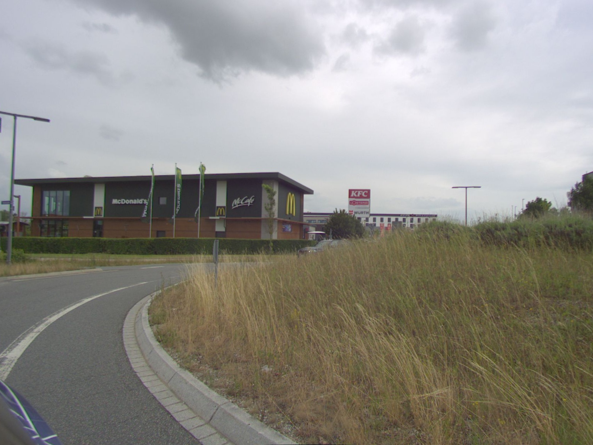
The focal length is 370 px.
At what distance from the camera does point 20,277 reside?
14701 mm

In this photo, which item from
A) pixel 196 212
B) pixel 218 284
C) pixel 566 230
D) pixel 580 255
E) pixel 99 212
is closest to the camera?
pixel 580 255

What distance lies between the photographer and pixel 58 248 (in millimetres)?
36273

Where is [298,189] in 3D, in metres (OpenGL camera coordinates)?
(0.32, 4.46, -51.93)

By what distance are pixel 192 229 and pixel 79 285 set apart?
36.7 meters

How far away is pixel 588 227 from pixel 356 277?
4.75m

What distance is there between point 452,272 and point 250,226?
40664mm

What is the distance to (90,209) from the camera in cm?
5334

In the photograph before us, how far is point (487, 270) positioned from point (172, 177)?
46.1 m

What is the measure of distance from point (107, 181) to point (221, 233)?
1737 centimetres

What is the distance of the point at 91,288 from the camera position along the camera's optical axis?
11712mm

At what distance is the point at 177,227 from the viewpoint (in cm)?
4912

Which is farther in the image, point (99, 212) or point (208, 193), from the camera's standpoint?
point (99, 212)

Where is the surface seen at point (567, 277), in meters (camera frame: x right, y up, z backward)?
(4.05, -0.79, -5.37)

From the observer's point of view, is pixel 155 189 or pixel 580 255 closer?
pixel 580 255

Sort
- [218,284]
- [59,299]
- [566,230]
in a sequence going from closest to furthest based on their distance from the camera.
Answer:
[566,230], [59,299], [218,284]

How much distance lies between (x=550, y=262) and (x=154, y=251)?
3374 centimetres

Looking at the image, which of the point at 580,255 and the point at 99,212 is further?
the point at 99,212

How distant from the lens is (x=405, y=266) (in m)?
7.41

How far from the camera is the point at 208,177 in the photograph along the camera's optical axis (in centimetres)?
4607

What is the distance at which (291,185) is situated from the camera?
159 feet

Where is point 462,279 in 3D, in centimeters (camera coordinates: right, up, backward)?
(275, -92, -602)

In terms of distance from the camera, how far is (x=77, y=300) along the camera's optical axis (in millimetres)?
9206
